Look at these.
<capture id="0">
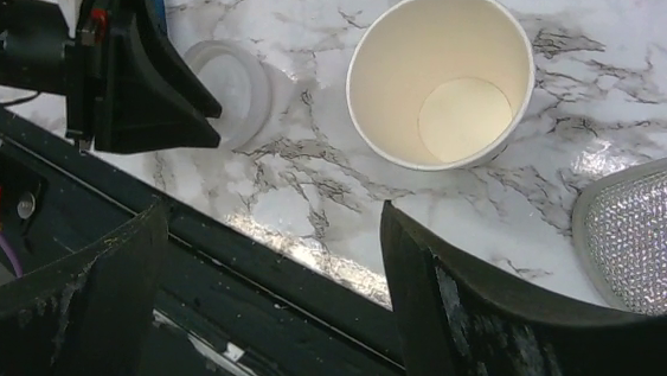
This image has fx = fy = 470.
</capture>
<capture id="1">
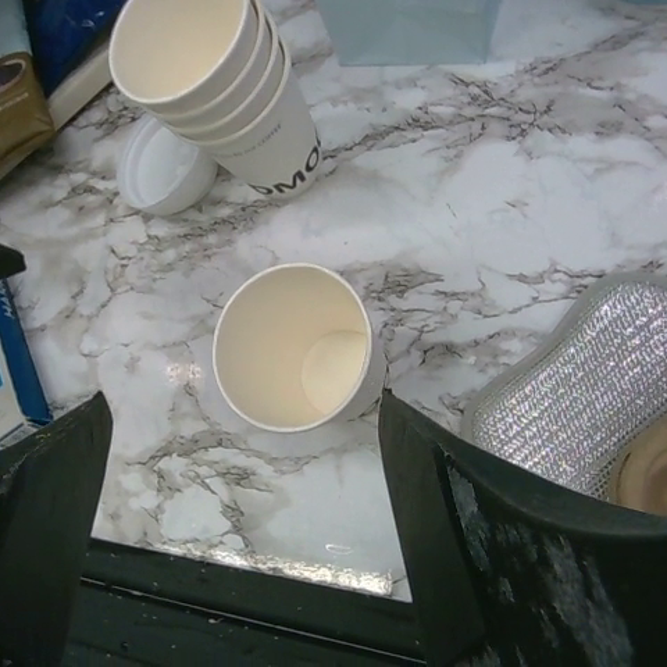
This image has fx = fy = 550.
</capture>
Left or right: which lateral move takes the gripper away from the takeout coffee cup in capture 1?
right
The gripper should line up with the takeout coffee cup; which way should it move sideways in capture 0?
right
